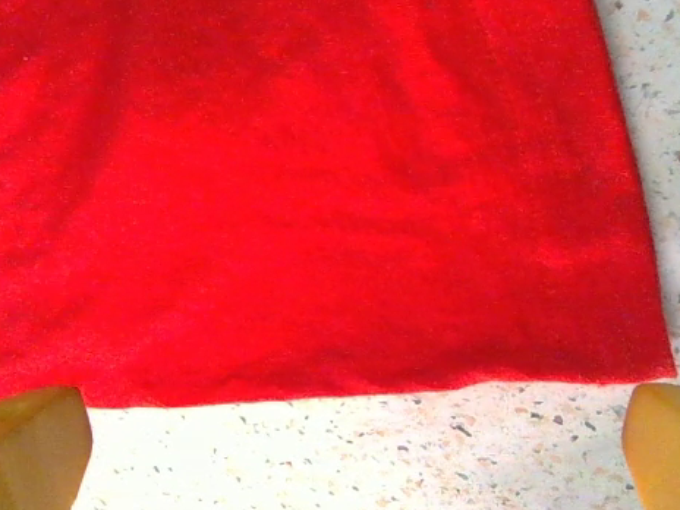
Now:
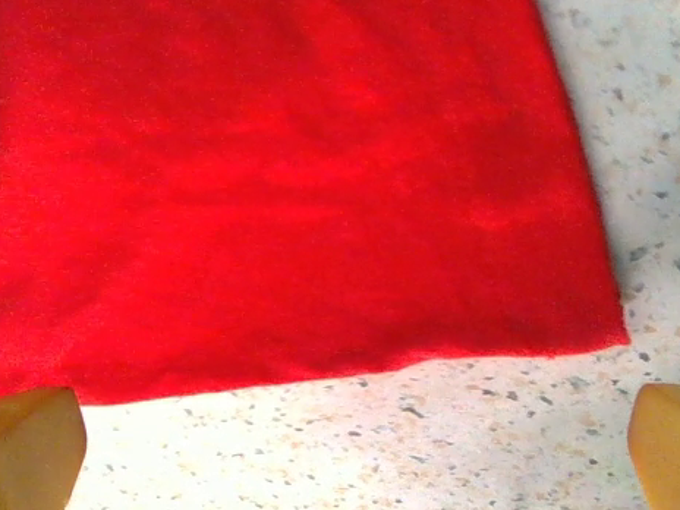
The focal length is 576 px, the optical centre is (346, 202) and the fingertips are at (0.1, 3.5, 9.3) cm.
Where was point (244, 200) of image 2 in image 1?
[327, 226]
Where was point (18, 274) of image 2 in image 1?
[99, 280]
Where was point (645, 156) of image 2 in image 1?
out of view
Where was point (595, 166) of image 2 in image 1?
[654, 217]
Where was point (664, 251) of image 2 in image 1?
out of view
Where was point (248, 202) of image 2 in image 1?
[331, 229]
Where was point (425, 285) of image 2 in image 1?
[488, 313]
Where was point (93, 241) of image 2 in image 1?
[177, 254]
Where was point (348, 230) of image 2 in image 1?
[421, 260]
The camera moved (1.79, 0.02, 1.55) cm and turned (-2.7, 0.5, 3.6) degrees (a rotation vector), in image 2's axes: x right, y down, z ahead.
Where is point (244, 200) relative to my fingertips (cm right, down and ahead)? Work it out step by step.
Match in image 1: (327, 226)
Lens distortion: small
Corrected for the turn = (327, 226) rotated by (2.7, -0.5, -3.6) degrees = (323, 200)
Parallax in x = 323 − 244 = 79 px
Pixels from centre = 323 − 346 = -23 px
Depth = (focal length × move right − pixels from centre × move ahead) ÷ parallax = (576 × 1.79 − (-23) × 1.55) ÷ 79 = (1031.04 − (-35.65)) ÷ 79 = 1066.69 ÷ 79 = 13.5 cm
Right of the camera = (x − centre x) × depth ÷ focal length = (244 − 346) × 13.5 ÷ 576 = -2.4 cm
Down from the camera = (y − centre y) × depth ÷ focal length = (200 − 202) × 13.5 ÷ 576 = 0.0 cm
Offset = (right, down, depth) − fingertips = (-2.4, 0.0, 13.5) − (0.1, 3.5, 9.3) = (-2.5, -3.5, 4.2) cm
Between the fingers? no
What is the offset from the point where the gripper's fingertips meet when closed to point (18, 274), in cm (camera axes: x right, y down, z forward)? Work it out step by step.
Match in image 1: (99, 280)
Lens distortion: small
Corrected for the turn = (99, 280) rotated by (2.7, -0.5, -3.6) degrees = (99, 268)
Parallax in x = 99 − 18 = 81 px
Pixels from centre = 99 − 346 = -247 px
Depth = (focal length × move right − pixels from centre × move ahead) ÷ parallax = (576 × 1.79 − (-247) × 1.55) ÷ 81 = (1031.04 − (-382.85)) ÷ 81 = 1413.89 ÷ 81 = 17.5 cm
Right of the camera = (x − centre x) × depth ÷ focal length = (18 − 346) × 17.5 ÷ 576 = -10.0 cm
Down from the camera = (y − centre y) × depth ÷ focal length = (274 − 202) × 17.5 ÷ 576 = 2.2 cm
Offset = (right, down, depth) − fingertips = (-10.0, 2.2, 17.5) − (0.1, 3.5, 9.3) = (-10.1, -1.3, 8.2) cm
Between the fingers? no
